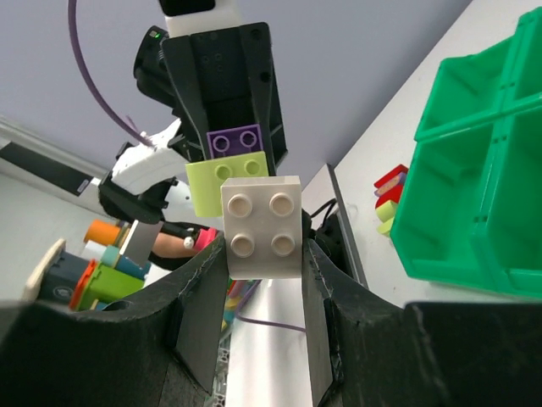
Query: Judging from the image, how far is the white brick at <262, 224> from pixel <27, 183>? Give it in mm.
Result: Straight-line distance, the white brick at <262, 224> to pixel <27, 183>: 3722 millimeters.
Query: What's nearer the camera in this picture, the white brick at <262, 224> or pixel <109, 42>?
Result: Looking at the white brick at <262, 224> and pixel <109, 42>, what sits nearer the lens is the white brick at <262, 224>.
Query: dist pixel <121, 106> to pixel <3, 245>? Give it in mm.
Result: Pixel <3, 245> lies at a distance from pixel <121, 106> of about 2724 millimeters.
Query: Find the distance between pixel <27, 183> and the camera. Give it in mm.
Result: Pixel <27, 183> lies at roughly 3044 millimeters from the camera.
Query: Tell me the distance from the camera to pixel <3, 245>. Give it in mm.
Result: The estimated depth of pixel <3, 245> from the camera is 2665 millimeters.
Query: I need to know which of pixel <141, 214> and pixel <416, 310> is farther from the camera.
Result: Of pixel <141, 214> and pixel <416, 310>, the one farther from the camera is pixel <141, 214>.
